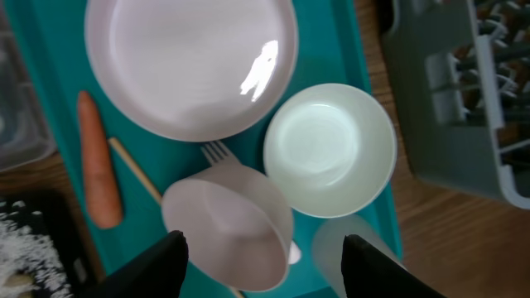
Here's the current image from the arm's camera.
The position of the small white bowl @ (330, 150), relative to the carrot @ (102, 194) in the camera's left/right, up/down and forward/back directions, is 22.0 cm right, 4.2 cm up and 3.4 cm forward.
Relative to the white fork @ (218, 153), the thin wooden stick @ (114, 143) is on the left in the image.
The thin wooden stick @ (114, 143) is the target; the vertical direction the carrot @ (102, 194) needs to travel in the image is up.
